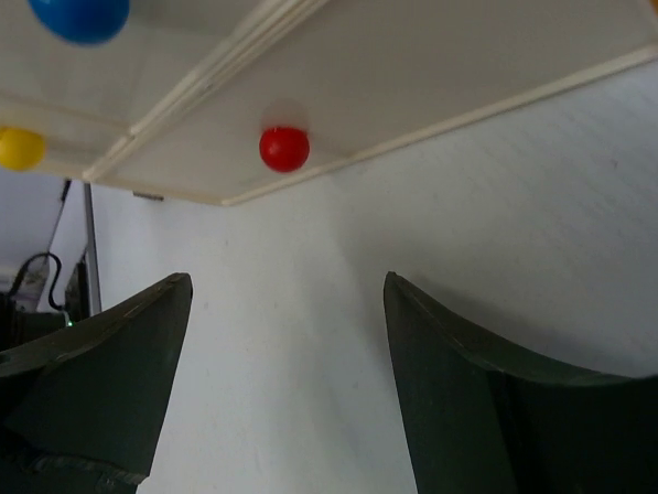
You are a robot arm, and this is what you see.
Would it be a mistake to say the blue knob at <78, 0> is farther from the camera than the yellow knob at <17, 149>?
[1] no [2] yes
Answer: [2] yes
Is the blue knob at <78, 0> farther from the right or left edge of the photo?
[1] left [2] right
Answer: [2] right
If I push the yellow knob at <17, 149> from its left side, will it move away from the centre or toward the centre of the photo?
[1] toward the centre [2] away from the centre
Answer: [1] toward the centre
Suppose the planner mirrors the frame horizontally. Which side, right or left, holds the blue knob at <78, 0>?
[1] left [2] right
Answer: [2] right
